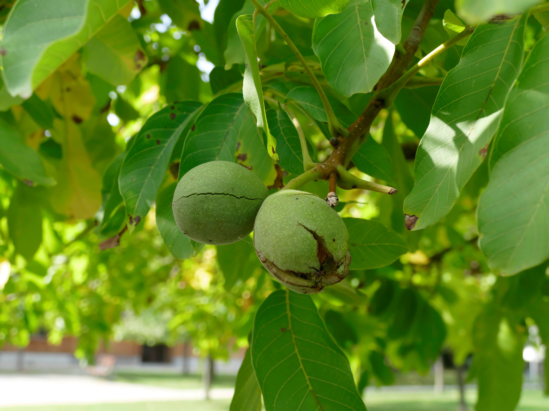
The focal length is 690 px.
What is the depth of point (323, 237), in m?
0.299
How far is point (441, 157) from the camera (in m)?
0.319
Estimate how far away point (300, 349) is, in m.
0.399
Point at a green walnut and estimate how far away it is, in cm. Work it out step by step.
Position in the image: (302, 241)
Opposite edges: (269, 196), (333, 283)
Apparent span = sqrt((333 - 269)**2 + (283 - 196)**2) = 108 px
Real span ~ 4.7 cm
Depth = focal length * real span / apparent span = 690 * 4.7 / 108 = 30.0 cm
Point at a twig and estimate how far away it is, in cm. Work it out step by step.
Position in the image: (360, 183)
Opposite edges: (338, 176), (395, 193)
Apparent span = sqrt((395 - 338)**2 + (193 - 176)**2) = 59 px
Real span ~ 2.8 cm
Depth = focal length * real span / apparent span = 690 * 2.8 / 59 = 32.7 cm
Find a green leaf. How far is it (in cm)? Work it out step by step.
Position in the image: (465, 120)
Opposite edges: (415, 228), (517, 18)
Apparent span = sqrt((517 - 415)**2 + (228 - 18)**2) = 233 px
Real span ~ 10.8 cm
Depth = focal length * real span / apparent span = 690 * 10.8 / 233 = 32.0 cm
